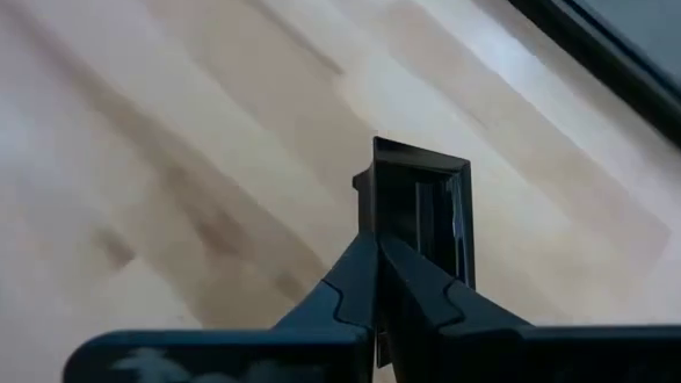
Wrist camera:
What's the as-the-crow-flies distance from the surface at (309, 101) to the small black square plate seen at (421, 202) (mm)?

113

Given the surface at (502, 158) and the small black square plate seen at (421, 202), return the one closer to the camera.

small black square plate seen at (421, 202)

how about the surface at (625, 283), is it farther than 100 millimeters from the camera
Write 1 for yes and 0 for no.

1

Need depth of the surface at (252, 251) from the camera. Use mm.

187

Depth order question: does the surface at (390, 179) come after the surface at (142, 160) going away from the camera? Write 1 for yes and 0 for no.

0

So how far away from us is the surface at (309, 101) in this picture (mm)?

213

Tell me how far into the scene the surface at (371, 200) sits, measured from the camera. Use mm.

118

